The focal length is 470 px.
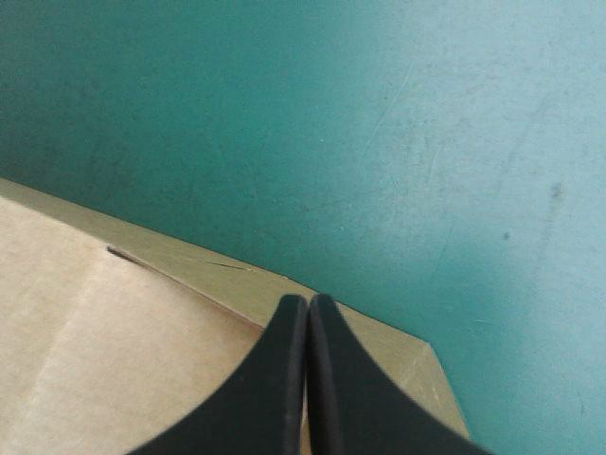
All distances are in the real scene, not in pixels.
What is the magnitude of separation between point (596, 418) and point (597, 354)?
0.035 metres

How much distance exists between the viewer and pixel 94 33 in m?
0.396

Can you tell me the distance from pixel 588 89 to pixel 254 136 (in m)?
0.213

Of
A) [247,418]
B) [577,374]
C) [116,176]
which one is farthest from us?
[116,176]

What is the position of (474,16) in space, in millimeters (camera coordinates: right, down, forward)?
(109, -119, 297)

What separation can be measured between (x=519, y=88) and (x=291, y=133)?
0.149 metres

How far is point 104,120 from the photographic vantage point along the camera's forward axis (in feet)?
1.271

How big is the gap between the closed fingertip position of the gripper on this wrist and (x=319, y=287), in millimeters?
200

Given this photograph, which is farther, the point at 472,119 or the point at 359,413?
the point at 472,119

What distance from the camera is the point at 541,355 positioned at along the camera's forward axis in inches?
10.82

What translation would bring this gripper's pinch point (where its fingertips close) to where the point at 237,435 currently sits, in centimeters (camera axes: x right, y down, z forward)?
(-1.0, -0.2, -6.0)

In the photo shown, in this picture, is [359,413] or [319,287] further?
[319,287]

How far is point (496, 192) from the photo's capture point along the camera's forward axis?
28.8 centimetres

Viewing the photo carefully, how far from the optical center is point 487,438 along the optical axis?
28.1 centimetres

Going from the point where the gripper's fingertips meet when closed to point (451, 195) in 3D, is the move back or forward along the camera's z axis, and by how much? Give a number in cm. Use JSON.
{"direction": "forward", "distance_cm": 17.4}

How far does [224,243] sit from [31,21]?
275 millimetres

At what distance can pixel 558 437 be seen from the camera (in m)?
0.269

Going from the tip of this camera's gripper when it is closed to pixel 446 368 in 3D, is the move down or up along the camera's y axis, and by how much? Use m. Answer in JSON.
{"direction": "down", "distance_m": 0.068}

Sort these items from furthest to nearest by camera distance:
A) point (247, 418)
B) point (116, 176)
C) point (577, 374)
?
point (116, 176), point (577, 374), point (247, 418)

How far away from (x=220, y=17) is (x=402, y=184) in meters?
0.189

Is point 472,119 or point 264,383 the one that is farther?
point 472,119

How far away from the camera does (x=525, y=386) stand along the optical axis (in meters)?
0.276

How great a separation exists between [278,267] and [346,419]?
0.264 meters

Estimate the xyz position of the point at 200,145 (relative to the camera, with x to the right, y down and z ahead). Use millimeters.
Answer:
(-77, -46, 357)

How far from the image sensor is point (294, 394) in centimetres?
7.6

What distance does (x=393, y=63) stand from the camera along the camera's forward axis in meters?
0.312

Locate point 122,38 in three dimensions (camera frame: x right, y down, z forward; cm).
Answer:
(-14.6, -13.6, 38.6)
